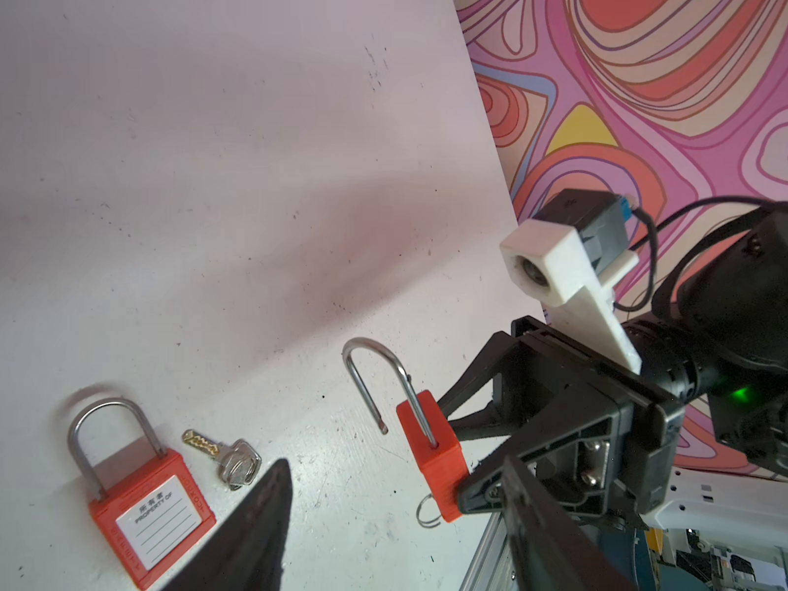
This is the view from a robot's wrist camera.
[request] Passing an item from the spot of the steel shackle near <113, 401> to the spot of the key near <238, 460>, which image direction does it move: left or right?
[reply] right
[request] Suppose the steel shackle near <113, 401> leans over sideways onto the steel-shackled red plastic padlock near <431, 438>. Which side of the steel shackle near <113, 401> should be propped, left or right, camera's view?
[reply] right
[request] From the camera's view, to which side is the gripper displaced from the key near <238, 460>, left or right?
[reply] right
